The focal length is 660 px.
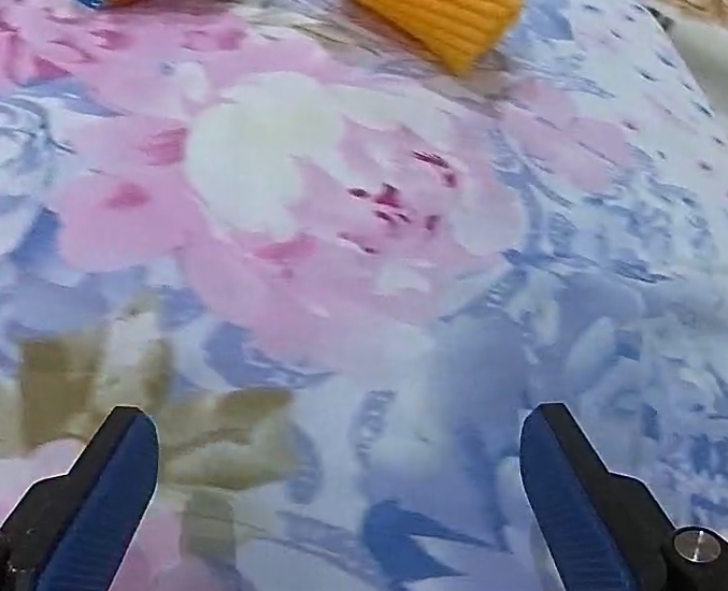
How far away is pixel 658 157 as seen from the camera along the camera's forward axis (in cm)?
28.3

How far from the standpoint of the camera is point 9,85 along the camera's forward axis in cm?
19.6

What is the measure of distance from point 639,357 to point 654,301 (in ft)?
0.093

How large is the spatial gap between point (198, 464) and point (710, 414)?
6.45 inches

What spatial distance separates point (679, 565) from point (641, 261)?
0.581ft

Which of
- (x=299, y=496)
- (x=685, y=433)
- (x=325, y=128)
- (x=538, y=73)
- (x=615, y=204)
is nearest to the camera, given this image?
(x=299, y=496)

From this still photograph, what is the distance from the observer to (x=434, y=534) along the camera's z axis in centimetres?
15.1

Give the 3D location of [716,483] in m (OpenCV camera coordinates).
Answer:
(0.112, 0.061, 0.184)

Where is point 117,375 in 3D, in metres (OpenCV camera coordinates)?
(-0.059, 0.020, 0.152)

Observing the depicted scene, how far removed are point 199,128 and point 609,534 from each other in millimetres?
178

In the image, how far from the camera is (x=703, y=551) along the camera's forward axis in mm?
76

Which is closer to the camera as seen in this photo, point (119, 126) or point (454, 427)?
point (454, 427)

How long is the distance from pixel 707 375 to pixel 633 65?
20.0cm

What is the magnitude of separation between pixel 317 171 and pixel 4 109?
10.8 cm

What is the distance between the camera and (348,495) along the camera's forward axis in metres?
0.151

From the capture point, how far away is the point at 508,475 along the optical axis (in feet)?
0.544

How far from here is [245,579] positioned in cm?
13.3

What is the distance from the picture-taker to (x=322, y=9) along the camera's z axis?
27.3 cm

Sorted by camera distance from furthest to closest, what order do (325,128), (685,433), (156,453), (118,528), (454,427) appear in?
(325,128) → (685,433) → (454,427) → (156,453) → (118,528)

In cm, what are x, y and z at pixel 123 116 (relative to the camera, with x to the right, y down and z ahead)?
(-7.9, -5.8, 20.3)

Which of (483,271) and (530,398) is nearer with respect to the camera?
(530,398)

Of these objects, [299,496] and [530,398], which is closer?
[299,496]

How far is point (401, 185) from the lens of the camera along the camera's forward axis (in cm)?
21.9
